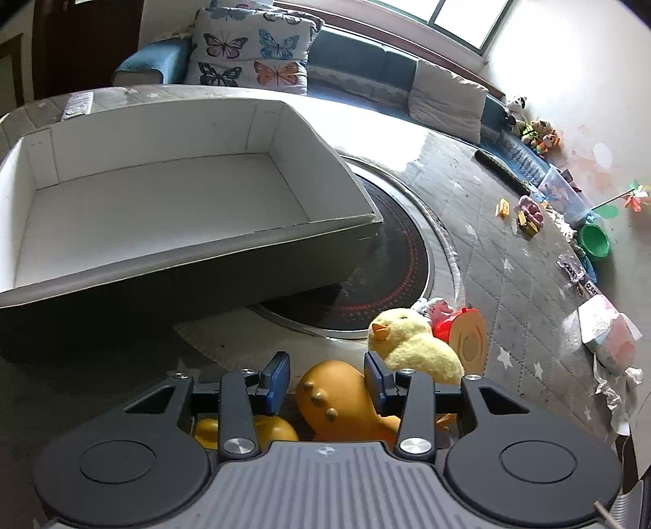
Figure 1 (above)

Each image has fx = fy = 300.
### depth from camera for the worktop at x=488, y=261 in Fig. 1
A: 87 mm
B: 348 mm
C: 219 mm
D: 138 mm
B: 348 mm

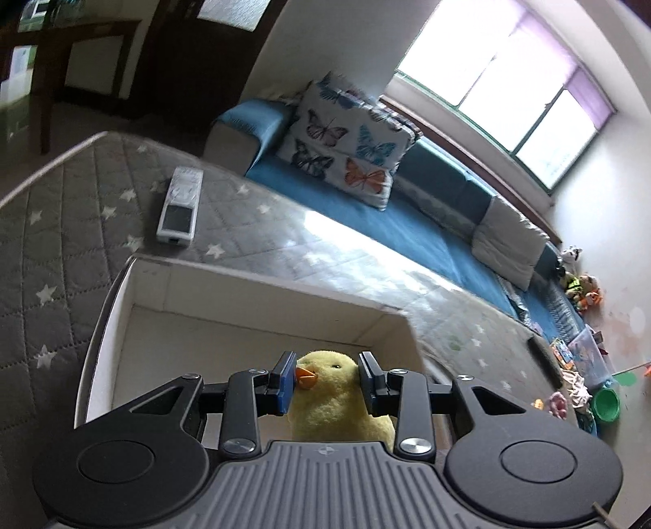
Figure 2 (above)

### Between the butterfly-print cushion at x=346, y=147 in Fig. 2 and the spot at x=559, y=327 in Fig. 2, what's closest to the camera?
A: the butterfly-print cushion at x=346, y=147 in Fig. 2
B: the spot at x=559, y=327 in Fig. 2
A: the butterfly-print cushion at x=346, y=147 in Fig. 2

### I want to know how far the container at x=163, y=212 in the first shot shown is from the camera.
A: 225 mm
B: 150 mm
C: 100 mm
A: 225 mm

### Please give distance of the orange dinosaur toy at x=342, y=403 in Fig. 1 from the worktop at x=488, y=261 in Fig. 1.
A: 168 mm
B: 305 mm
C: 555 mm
B: 305 mm

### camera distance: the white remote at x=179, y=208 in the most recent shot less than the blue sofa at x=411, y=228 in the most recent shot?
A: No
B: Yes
B: Yes

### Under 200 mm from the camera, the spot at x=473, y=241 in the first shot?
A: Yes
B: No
B: No

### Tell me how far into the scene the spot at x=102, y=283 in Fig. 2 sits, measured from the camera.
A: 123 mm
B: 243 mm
B: 243 mm

